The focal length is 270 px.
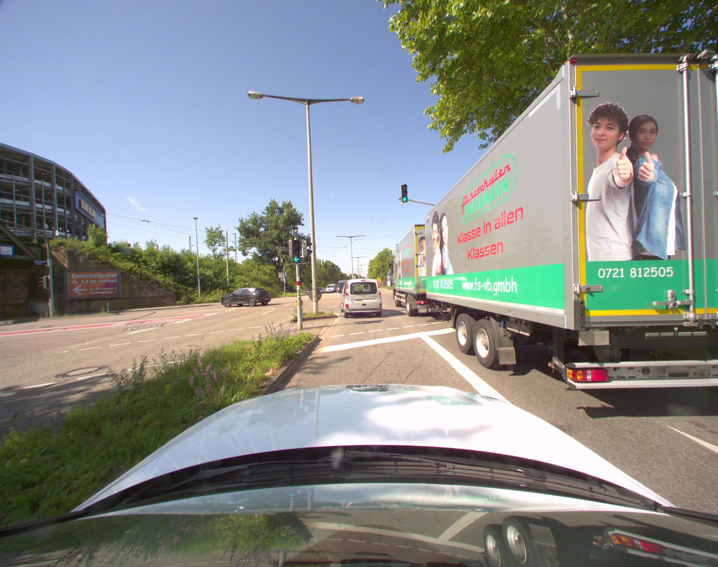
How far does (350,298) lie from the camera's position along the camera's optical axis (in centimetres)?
1175

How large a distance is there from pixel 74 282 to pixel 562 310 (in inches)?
1479

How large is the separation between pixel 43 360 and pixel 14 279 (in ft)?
91.3

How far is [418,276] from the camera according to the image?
1013 centimetres

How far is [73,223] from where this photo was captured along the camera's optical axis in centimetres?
5910

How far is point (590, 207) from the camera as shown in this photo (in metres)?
2.49

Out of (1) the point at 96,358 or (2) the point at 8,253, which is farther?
(2) the point at 8,253

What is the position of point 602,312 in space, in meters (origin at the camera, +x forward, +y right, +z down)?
(2.43, 2.15, 0.27)

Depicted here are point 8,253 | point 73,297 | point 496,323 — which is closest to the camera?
point 496,323

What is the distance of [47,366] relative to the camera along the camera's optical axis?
6210 mm

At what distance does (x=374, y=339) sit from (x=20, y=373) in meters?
7.91

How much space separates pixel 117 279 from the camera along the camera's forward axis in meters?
27.4

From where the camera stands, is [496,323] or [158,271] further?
[158,271]

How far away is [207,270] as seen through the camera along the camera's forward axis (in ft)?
115

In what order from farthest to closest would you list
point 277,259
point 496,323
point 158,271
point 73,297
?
point 277,259, point 158,271, point 73,297, point 496,323

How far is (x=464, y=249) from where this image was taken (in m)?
5.45

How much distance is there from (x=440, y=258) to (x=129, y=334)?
12.9 meters

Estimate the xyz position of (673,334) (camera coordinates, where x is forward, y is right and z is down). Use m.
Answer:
(2.72, 3.14, 0.52)

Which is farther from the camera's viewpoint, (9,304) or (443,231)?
(9,304)

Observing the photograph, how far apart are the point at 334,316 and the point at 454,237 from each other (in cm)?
795

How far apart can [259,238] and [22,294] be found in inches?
1497

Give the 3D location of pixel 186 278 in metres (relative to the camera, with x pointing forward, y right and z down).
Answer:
(33.31, -22.03, -0.38)

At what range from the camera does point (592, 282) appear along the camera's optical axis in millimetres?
2505
